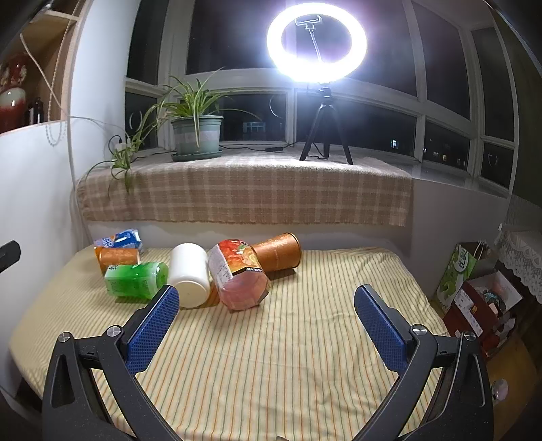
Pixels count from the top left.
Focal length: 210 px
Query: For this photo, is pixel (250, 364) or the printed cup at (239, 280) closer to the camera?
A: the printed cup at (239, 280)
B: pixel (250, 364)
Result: B
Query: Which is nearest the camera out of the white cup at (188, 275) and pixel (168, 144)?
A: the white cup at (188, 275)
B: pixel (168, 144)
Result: A
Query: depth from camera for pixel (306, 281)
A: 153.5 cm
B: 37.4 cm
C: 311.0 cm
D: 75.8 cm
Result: B
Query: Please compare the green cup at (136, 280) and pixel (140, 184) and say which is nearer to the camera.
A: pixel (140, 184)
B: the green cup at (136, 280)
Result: B
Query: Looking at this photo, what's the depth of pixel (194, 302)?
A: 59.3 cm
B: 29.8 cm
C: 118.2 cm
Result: B
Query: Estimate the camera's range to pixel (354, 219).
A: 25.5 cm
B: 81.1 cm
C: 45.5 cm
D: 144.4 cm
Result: C
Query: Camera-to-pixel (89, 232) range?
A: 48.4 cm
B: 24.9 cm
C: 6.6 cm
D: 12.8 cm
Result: A
